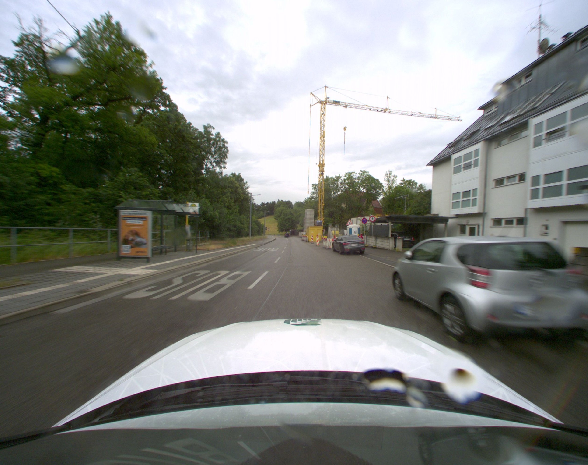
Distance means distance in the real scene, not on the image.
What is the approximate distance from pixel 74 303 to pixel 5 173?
40.6 feet

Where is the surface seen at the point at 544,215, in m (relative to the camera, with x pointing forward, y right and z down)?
(12.42, 14.10, -0.93)

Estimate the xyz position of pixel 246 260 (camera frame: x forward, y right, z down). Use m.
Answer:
(12.79, -2.67, 1.55)

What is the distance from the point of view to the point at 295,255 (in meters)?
15.6

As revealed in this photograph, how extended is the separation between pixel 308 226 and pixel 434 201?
23.3 meters

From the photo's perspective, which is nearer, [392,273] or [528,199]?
[392,273]

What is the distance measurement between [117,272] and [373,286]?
26.6 ft

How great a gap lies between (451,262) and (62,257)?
14.1 metres

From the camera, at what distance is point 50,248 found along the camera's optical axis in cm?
1007

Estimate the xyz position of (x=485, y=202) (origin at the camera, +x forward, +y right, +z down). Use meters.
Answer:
(15.85, 13.73, -2.10)

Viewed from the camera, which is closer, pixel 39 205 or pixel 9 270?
pixel 9 270

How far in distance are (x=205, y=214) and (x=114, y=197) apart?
34.6 feet

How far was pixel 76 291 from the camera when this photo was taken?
542 cm

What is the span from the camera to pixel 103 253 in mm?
12123

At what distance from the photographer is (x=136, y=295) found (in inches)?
222

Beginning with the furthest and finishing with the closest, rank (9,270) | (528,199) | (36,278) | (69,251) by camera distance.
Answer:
1. (528,199)
2. (69,251)
3. (9,270)
4. (36,278)

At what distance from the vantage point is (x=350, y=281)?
7.17 m

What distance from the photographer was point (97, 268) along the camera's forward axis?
7992 millimetres

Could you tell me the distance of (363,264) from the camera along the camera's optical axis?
10.9m

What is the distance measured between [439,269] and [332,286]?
11.1 feet

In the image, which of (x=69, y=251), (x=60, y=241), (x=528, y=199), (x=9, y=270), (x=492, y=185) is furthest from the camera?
(x=492, y=185)

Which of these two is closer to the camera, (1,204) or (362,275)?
(362,275)

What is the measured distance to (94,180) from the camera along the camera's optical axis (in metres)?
18.7
